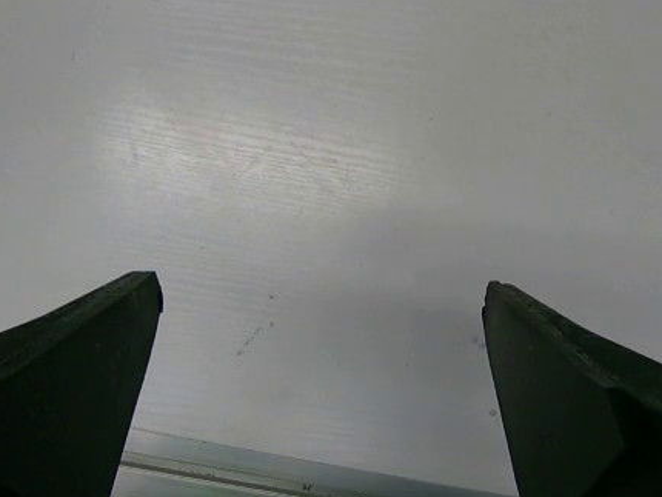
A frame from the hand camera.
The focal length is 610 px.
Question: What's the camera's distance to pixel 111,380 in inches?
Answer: 4.9 inches

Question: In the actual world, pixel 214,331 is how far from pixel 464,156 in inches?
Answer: 6.7 inches

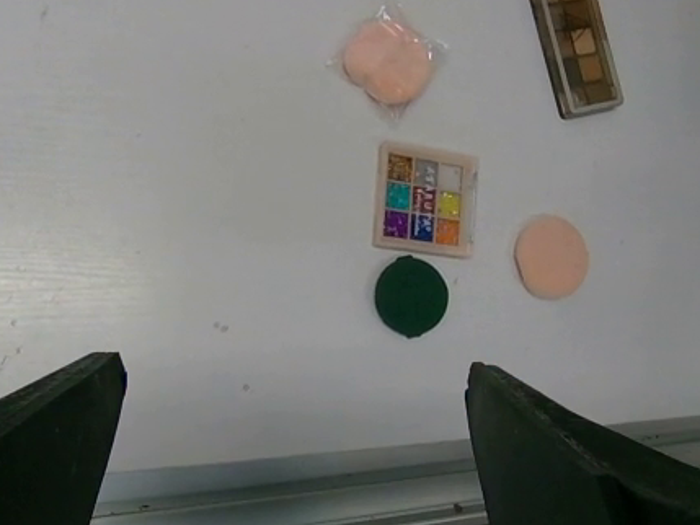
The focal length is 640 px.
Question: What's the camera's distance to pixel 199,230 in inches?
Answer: 15.5 inches

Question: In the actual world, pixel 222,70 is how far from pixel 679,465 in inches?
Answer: 14.8 inches

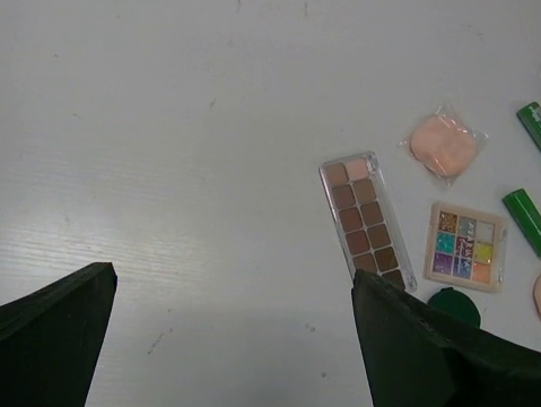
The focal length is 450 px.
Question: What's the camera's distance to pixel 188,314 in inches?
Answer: 14.0 inches

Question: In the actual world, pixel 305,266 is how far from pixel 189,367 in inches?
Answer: 5.0 inches

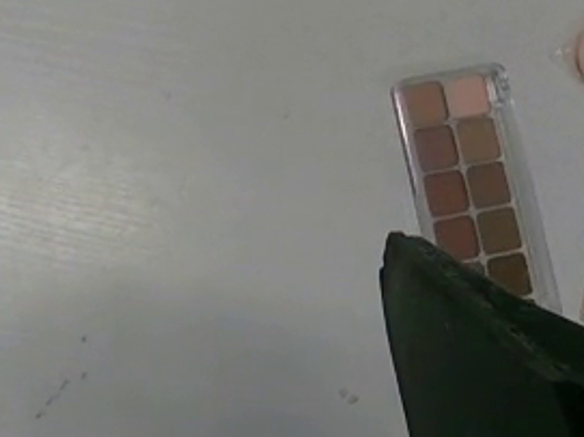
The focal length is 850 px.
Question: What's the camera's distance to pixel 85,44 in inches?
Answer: 14.5 inches

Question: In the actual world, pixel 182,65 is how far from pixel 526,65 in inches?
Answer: 6.4 inches

